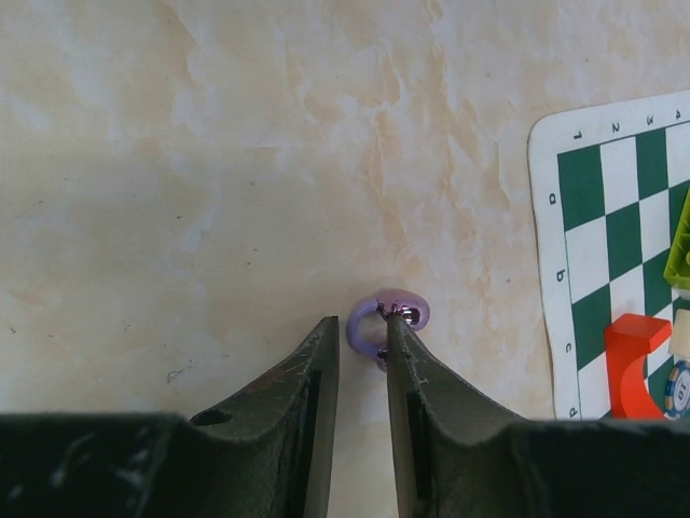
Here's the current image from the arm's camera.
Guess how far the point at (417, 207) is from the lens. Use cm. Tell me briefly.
Measured from the camera, the point at (417, 207) is 16.9 cm away.
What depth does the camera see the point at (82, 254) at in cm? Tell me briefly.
The distance between the lens and the point at (82, 254) is 11.5 cm.
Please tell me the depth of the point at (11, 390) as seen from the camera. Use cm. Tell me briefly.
The point at (11, 390) appears at a camera distance of 11.0 cm.
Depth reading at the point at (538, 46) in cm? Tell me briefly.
From where the picture was taken, the point at (538, 46) is about 19.8 cm away.
